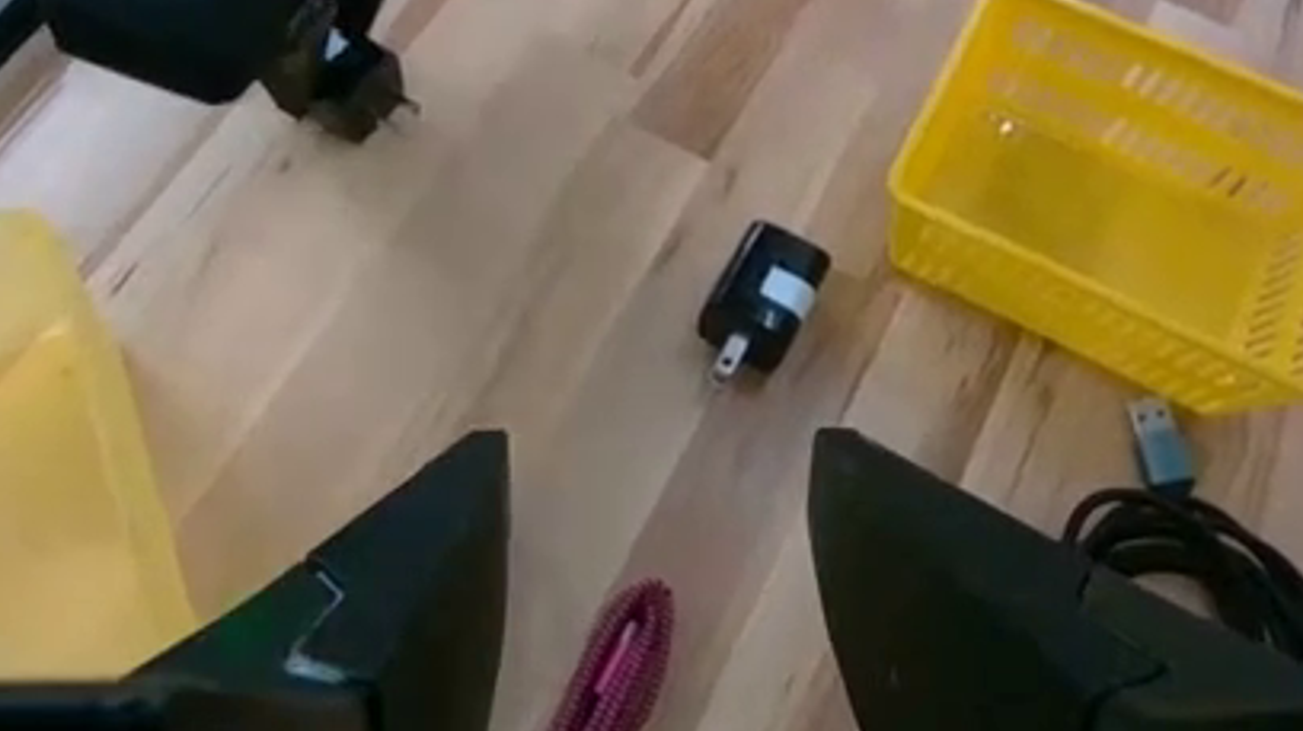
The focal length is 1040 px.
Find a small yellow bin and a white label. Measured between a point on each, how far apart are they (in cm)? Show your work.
Small yellow bin: pixel (1148, 202), depth ≈ 41.3 cm
White label: pixel (787, 292), depth ≈ 35.6 cm
Gap across the image ≈ 16.1 cm
Depth gap = 41.3 - 35.6 = 5.7 cm
Straight-line distance = √(gap across the image² + depth gap²) = √(16.1² + 5.7²) = 17.1 cm
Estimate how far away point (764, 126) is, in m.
0.426
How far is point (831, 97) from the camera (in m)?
0.433
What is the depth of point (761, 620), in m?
0.340
